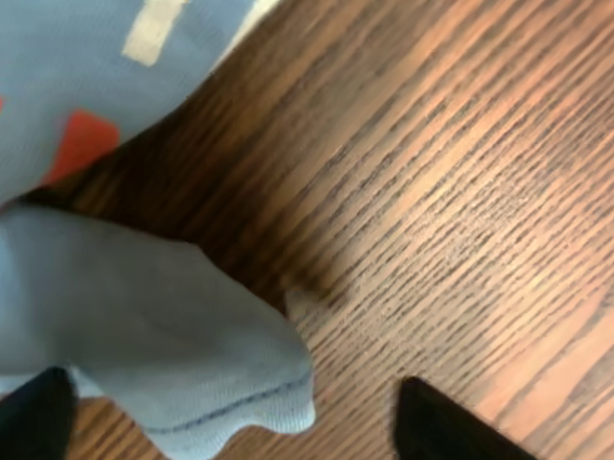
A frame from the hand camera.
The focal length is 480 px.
To be in line with the shirt at <205, 364>, the fingertips should slide 5 mm to the left.
